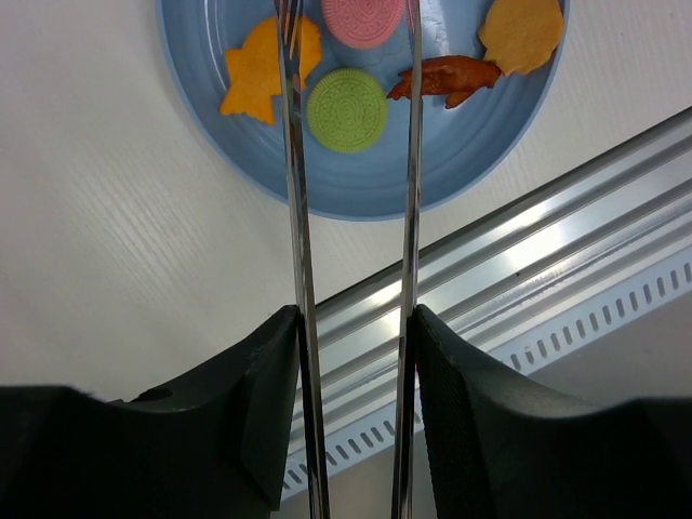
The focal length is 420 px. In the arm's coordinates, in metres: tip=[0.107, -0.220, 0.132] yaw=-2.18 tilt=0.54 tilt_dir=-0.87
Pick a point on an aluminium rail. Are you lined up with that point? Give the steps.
Aluminium rail: pixel (562, 249)
Going straight down, the gripper lands at: (325, 222)
Gap right in the picture: about 0.166 m
Gap up in the picture: about -0.026 m
Picture right, in the arm's axes = (cos(yaw), sin(yaw)) = (cos(-2.18), sin(-2.18)) = (-0.572, -0.820)
Picture up, in the arm's axes = (-sin(yaw), cos(yaw)) = (0.820, -0.572)
Move = gap right * picture right + gap up * picture up = 0.166 * (-0.572, -0.820) + (-0.026) * (0.820, -0.572) = (-0.116, -0.121) m
Goal = tip + move = (0.107, -0.220) + (-0.116, -0.121) = (-0.009, -0.341) m
Distance to move = sqrt((-0.116)^2 + (-0.121)^2) = 0.168 m
Lined up (within 0.02 m)? 0.168 >= 0.02, so no
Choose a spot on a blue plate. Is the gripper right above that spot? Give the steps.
Blue plate: pixel (433, 162)
Going straight down, the gripper lands at: (325, 222)
Gap right in the picture: about 0.065 m
Gap up in the picture: about 0.037 m
Picture right, in the arm's axes = (cos(yaw), sin(yaw)) = (cos(-2.18), sin(-2.18)) = (-0.572, -0.820)
Picture up, in the arm's axes = (-sin(yaw), cos(yaw)) = (0.820, -0.572)
Move = gap right * picture right + gap up * picture up = 0.065 * (-0.572, -0.820) + 0.037 * (0.820, -0.572) = (-0.007, -0.074) m
Goal = tip + move = (0.107, -0.220) + (-0.007, -0.074) = (0.100, -0.294) m
Distance to move = sqrt((-0.007)^2 + (-0.074)^2) = 0.074 m
Lined up (within 0.02 m)? 0.074 >= 0.02, so no
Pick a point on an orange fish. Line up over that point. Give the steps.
Orange fish: pixel (265, 76)
Going straight down, the gripper lands at: (325, 222)
Gap right in the picture: about -0.029 m
Gap up in the picture: about 0.083 m
Picture right, in the arm's axes = (cos(yaw), sin(yaw)) = (cos(-2.18), sin(-2.18)) = (-0.572, -0.820)
Picture up, in the arm's axes = (-sin(yaw), cos(yaw)) = (0.820, -0.572)
Move = gap right * picture right + gap up * picture up = -0.029 * (-0.572, -0.820) + 0.083 * (0.820, -0.572) = (0.085, -0.024) m
Goal = tip + move = (0.107, -0.220) + (0.085, -0.024) = (0.192, -0.244) m
Distance to move = sqrt(0.085^2 + (-0.024)^2) = 0.088 m
Lined up before moving (within 0.02 m)? 0.088 >= 0.02, so no
